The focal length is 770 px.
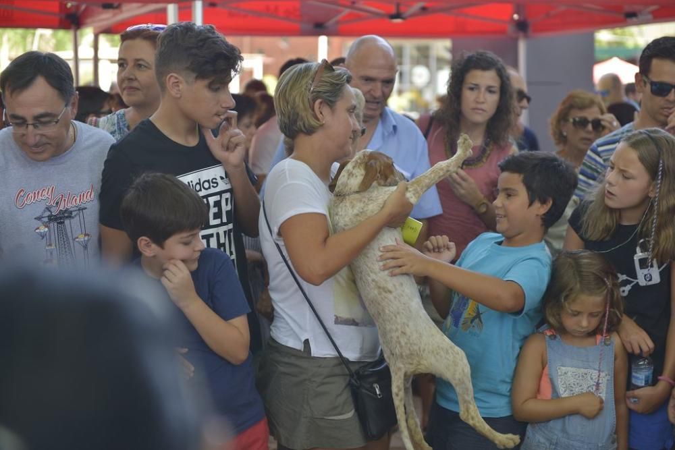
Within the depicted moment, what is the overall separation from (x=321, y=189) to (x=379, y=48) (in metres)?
1.46

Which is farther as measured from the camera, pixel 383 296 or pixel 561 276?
pixel 561 276

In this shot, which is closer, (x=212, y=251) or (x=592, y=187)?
(x=212, y=251)

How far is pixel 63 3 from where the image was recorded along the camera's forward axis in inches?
307

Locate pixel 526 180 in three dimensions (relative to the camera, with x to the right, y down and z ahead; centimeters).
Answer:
(68, -16, 276)

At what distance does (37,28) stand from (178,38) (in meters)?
5.97

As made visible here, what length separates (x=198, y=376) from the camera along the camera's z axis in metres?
1.64

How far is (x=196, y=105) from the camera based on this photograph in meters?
2.49

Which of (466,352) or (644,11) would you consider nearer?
(466,352)

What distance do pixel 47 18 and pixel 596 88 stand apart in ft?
21.8

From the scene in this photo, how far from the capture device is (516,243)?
2752mm

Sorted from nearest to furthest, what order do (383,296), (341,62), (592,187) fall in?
(383,296)
(592,187)
(341,62)

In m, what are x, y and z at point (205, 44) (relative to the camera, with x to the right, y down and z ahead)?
(-0.42, -0.58, 2.48)

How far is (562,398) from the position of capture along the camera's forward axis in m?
2.66

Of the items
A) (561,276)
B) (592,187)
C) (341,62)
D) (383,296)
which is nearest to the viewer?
(383,296)

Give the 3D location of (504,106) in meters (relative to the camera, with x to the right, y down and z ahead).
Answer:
(0.85, -0.60, 3.92)

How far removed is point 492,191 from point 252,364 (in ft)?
5.38

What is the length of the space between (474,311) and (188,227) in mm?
1069

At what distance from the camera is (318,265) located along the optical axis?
7.25 ft

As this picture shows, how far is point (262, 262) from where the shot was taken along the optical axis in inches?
123

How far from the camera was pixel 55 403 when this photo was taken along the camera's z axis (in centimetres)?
77

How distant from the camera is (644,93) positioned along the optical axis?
3561 millimetres

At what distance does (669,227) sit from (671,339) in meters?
0.40
